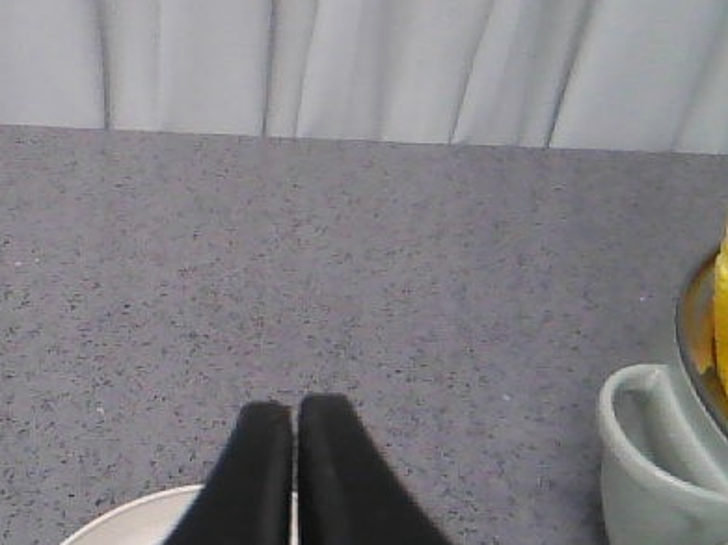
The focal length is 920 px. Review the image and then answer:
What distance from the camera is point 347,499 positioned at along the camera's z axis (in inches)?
3.60

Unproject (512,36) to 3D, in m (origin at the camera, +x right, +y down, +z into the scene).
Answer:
(0.114, -0.181, 0.710)

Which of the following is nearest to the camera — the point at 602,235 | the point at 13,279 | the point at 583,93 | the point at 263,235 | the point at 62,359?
the point at 62,359

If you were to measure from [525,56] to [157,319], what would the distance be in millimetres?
361

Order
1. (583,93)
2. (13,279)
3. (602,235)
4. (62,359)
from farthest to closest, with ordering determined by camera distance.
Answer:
(583,93) > (602,235) > (13,279) > (62,359)

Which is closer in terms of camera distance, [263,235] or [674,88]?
[263,235]

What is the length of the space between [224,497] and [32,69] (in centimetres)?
67.3

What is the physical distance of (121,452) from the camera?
0.48 metres

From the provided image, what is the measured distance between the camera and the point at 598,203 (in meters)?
0.73

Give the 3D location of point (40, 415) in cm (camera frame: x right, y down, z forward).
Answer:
(-17.5, 7.8, 49.2)

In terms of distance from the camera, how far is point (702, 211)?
73.2 centimetres

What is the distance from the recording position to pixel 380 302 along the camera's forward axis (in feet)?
1.98

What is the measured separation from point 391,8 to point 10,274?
34.4 cm

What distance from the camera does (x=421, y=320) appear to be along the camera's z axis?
0.59 metres

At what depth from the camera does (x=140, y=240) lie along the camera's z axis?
2.046 feet

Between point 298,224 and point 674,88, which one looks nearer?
point 298,224

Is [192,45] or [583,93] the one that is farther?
[583,93]

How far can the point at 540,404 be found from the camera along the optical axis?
547mm

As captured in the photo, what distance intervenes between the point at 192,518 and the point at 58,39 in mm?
662

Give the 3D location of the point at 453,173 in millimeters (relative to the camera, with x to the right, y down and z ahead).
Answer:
(71, -78, 736)

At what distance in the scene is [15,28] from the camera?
670mm

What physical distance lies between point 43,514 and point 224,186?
1.002 feet

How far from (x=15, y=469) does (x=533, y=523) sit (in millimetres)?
262
